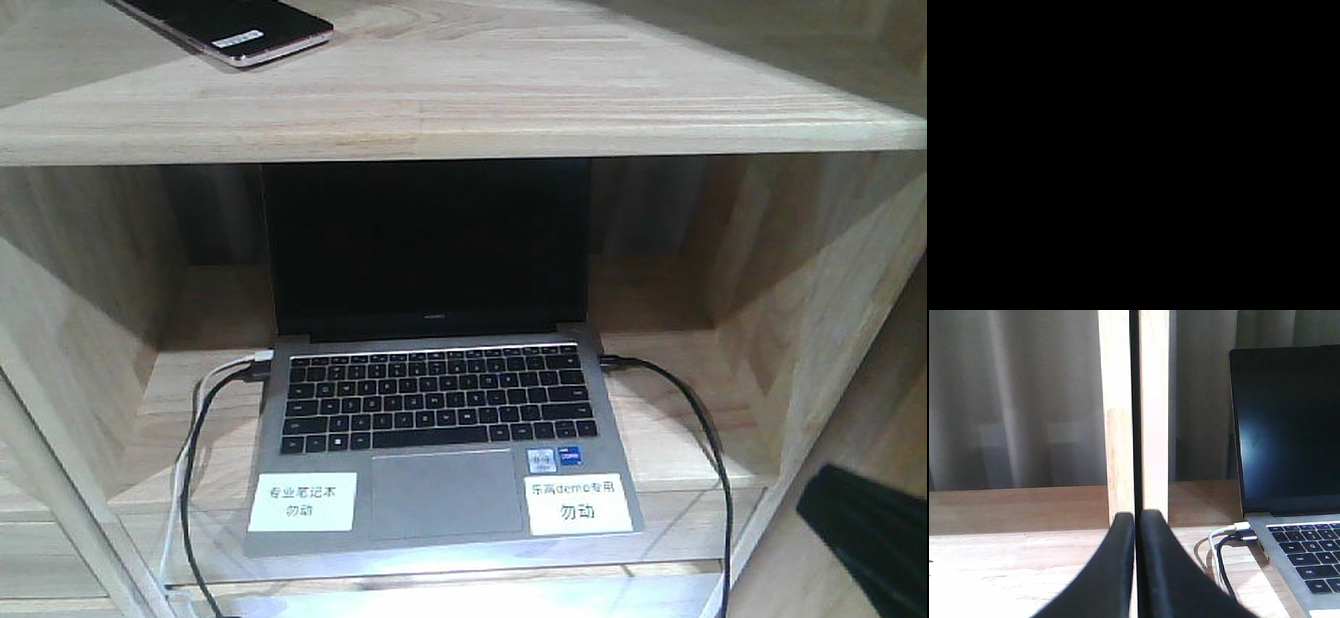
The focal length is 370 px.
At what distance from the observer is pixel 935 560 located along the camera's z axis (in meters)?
0.418

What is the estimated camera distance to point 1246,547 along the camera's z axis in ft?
1.379

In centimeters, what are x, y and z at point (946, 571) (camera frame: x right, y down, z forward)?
(-19.7, 11.3, 40.0)

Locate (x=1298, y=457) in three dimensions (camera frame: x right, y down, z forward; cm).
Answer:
(20.5, -0.8, 46.7)

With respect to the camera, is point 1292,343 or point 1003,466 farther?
point 1003,466

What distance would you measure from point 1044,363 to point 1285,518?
1.388 feet

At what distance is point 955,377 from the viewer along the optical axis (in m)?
0.588

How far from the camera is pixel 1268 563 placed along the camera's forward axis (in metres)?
0.394

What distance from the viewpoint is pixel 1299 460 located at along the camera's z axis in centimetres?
46.7

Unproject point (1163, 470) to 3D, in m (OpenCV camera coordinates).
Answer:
(0.016, 0.003, 0.202)

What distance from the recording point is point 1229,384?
595 mm

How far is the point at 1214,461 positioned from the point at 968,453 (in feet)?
1.369

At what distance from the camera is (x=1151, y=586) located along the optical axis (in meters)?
0.077

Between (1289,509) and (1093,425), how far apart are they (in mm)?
334

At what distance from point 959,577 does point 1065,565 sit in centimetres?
10.8

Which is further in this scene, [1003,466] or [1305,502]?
[1003,466]

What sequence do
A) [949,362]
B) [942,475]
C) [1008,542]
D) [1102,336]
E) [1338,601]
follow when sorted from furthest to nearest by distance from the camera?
1. [942,475]
2. [949,362]
3. [1008,542]
4. [1338,601]
5. [1102,336]

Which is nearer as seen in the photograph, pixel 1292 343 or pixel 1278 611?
pixel 1278 611

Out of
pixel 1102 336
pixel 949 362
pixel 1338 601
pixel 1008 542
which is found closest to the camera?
pixel 1102 336

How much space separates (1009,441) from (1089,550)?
11.30 inches

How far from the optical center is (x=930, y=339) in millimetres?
565

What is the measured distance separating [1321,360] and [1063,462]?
428mm

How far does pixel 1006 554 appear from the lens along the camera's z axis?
42.4 cm
